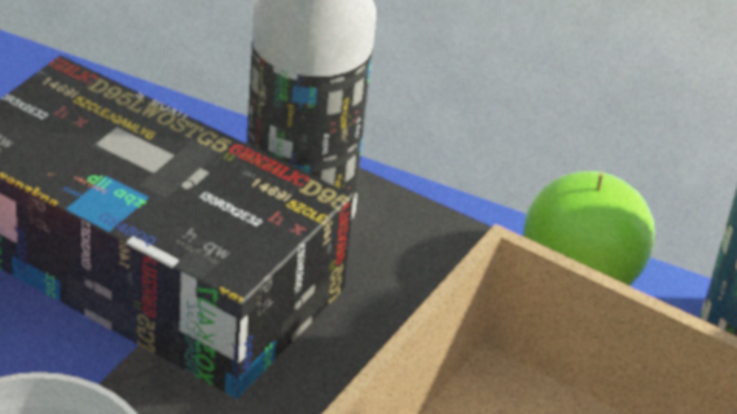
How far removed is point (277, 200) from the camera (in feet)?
2.934

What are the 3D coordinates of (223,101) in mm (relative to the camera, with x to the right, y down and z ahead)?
(-122, -89, 1514)

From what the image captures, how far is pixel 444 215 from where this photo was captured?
3.272ft

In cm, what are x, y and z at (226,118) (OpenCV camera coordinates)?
(-8.2, -5.1, 104.9)

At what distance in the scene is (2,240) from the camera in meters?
0.919

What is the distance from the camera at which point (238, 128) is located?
1042 millimetres

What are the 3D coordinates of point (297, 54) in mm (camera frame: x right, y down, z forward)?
(-35, -75, 891)

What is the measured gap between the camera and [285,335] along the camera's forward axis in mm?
902

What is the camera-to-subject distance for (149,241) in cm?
86.4

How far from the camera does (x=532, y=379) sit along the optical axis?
90.6cm

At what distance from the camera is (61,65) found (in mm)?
961

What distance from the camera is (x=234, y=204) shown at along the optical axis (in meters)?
0.889
